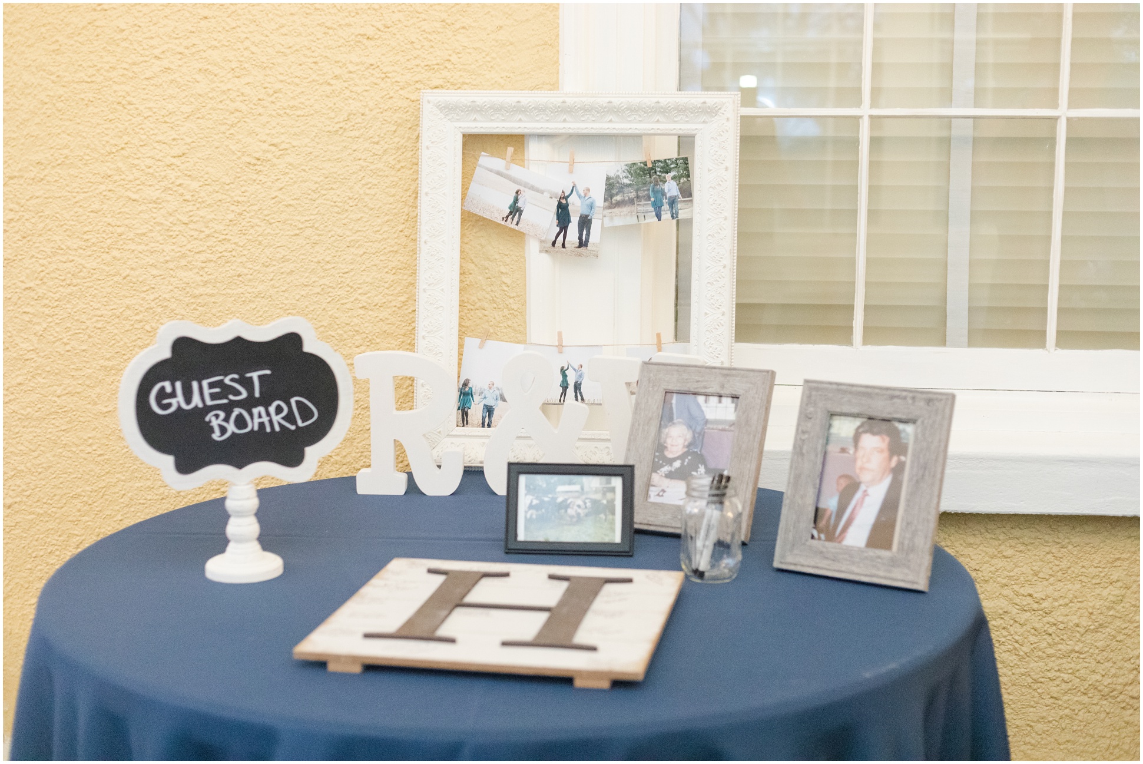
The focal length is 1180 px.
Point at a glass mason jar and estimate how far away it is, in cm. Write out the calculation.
Pixel: (711, 529)
Edge pixels: (711, 475), (711, 582)
Span in the image = 582 - 475 = 107 px
True span ≈ 13.5 cm
Distance = focal length × true span / span in the image = 1180 × 13.5 / 107 = 148.9 cm
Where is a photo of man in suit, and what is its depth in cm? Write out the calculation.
Pixel: (869, 490)
Edge pixels: (852, 546), (888, 421)
Span in the image = √((888 - 852)² + (546 - 421)²) = 130 px
True span ≈ 16.5 cm
Distance = focal length × true span / span in the image = 1180 × 16.5 / 130 = 149.8 cm
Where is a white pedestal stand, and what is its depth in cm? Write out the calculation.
Pixel: (244, 543)
Edge pixels: (241, 485), (245, 582)
Span in the image = √((245 - 241)² + (582 - 485)²) = 97 px
True span ≈ 12.2 cm
Distance = focal length × true span / span in the image = 1180 × 12.2 / 97 = 148.4 cm
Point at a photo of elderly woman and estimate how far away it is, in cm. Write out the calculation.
Pixel: (691, 443)
Edge pixels: (656, 502), (716, 396)
Span in the image = √((716 - 656)² + (502 - 396)²) = 122 px
True span ≈ 17.3 cm
Distance = focal length × true span / span in the image = 1180 × 17.3 / 122 = 167.3 cm
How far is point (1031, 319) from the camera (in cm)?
222.9
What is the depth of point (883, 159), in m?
2.209
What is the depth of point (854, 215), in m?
2.219
